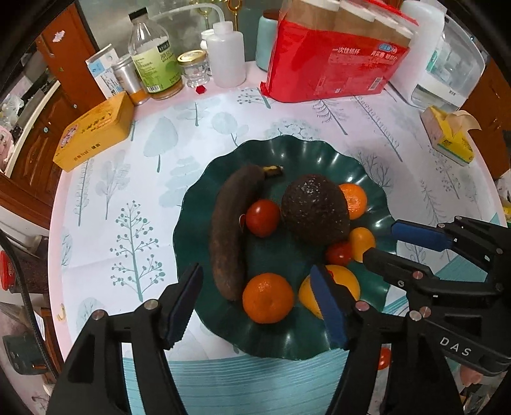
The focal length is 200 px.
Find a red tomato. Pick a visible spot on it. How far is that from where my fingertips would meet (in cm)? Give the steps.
Where the fingertips would meet: at (253, 267), depth ≈ 13.1 cm
Red tomato: at (263, 215), depth ≈ 18.2 cm
Forward = object depth - fingertip depth = 18.2 - 13.1 = 5.1 cm
Right of the fingertips ≈ 0.9 cm
Down from the fingertips ≈ -3.6 cm
Total distance = sqrt(forward^2 + right^2 + down^2) = sqrt(5.1^2 + 0.9^2 + (-3.6)^2) = 6.3 cm
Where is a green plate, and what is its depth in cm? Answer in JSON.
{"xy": [297, 337], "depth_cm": 16.1}
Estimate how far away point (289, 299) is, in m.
0.157
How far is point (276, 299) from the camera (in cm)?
15.2
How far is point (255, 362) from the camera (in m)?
0.164
